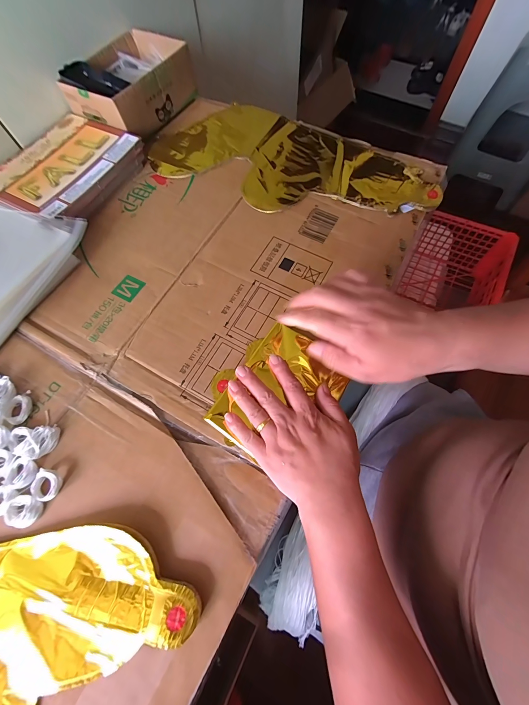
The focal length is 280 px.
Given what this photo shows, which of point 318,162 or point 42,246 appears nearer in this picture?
point 42,246

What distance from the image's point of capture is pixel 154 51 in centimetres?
50.7

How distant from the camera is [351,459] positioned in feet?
0.844

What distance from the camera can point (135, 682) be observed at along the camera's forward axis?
0.227 meters

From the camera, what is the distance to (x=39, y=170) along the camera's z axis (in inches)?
16.90

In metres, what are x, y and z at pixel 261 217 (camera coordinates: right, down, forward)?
(-0.004, -0.192, 0.403)

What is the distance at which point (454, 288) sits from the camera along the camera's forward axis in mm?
810

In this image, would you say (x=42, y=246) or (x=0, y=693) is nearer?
(x=0, y=693)

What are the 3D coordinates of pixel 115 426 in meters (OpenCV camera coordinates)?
(-0.160, 0.080, 0.302)

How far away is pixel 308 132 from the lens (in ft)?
1.528

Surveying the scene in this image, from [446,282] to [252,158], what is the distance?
0.672 metres

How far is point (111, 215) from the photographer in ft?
1.401

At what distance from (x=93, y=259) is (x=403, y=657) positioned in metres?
0.515

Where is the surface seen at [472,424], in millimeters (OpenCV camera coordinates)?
(238, 82, 323)

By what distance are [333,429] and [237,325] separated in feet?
0.537

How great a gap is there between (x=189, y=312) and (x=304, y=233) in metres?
0.195

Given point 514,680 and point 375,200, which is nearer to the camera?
point 514,680

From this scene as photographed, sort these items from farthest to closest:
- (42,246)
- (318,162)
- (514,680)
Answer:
(318,162) > (42,246) > (514,680)

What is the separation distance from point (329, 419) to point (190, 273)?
0.252 m

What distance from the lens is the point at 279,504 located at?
0.909 feet

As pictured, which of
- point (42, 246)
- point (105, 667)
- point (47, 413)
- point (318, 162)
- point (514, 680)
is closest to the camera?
point (514, 680)

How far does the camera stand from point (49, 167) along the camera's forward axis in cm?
43.1

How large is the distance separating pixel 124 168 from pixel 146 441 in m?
0.413
